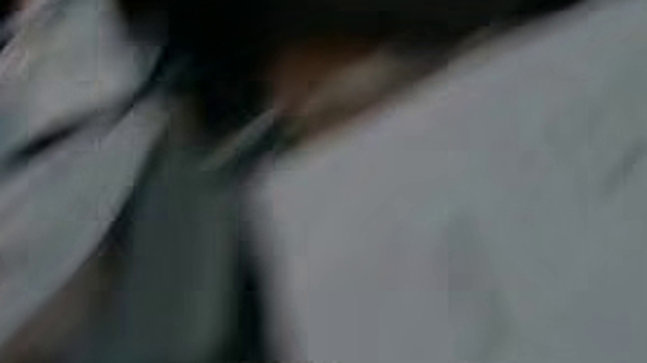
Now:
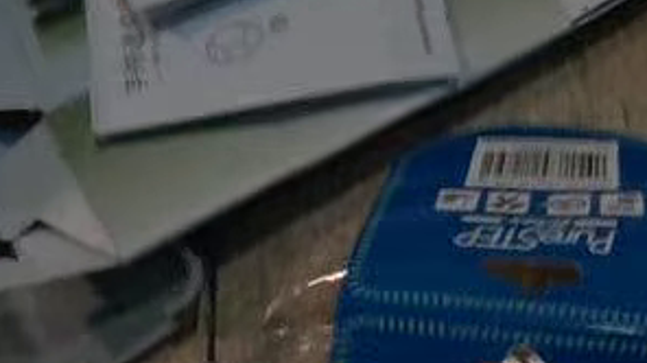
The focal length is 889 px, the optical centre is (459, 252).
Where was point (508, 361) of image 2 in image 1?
out of view
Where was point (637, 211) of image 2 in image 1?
out of view
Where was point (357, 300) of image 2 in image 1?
out of view
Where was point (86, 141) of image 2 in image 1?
out of view
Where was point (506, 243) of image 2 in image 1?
out of view
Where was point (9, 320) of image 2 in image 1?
out of view
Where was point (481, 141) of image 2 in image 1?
out of view
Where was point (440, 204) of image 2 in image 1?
out of view
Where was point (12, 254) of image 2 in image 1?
out of view
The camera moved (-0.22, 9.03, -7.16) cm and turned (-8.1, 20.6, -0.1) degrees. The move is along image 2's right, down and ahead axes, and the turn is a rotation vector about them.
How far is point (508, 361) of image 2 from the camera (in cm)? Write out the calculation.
In image 1: out of view, so can't triangulate
Estimated depth ≈ 16.8 cm
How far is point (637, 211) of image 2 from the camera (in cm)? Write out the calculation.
In image 1: out of view, so can't triangulate
Estimated depth ≈ 19.0 cm
